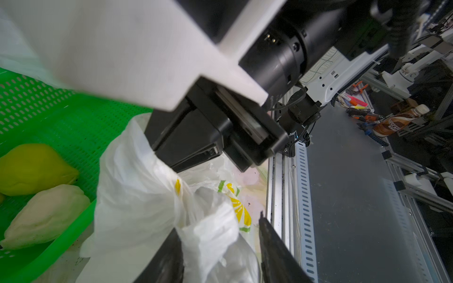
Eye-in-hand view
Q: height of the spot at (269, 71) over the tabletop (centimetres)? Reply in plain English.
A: It's 30.4 centimetres up.
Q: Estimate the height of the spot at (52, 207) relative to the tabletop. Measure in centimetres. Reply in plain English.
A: It's 7.5 centimetres up.
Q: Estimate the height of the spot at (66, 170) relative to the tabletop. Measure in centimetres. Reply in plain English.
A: It's 4.6 centimetres up.
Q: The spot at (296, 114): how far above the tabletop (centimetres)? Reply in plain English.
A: Its height is 10.9 centimetres.
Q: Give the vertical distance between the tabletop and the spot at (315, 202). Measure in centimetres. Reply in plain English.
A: Its height is 0.0 centimetres.
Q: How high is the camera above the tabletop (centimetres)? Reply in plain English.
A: The camera is at 36.1 centimetres.
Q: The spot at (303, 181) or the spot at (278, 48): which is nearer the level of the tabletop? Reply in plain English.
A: It's the spot at (303, 181).
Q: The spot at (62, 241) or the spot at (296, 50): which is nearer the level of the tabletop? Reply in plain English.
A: It's the spot at (62, 241).
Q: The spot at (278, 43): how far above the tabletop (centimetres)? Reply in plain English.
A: It's 31.4 centimetres up.
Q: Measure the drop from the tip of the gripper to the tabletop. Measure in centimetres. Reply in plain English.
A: The tips are 25.9 centimetres up.
